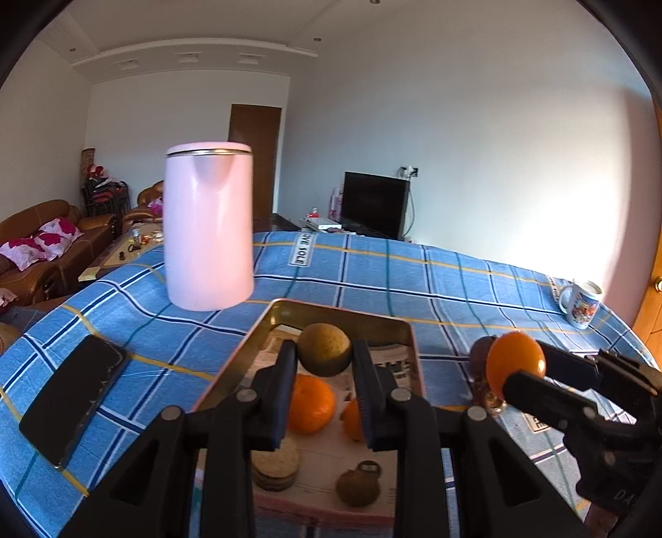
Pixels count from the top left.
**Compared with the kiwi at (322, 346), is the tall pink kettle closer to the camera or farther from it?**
Farther

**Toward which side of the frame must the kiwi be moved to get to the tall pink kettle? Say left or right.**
Left

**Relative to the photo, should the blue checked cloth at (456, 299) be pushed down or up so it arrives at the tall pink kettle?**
Up

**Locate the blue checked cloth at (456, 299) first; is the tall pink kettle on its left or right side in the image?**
Left

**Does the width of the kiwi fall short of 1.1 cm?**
No

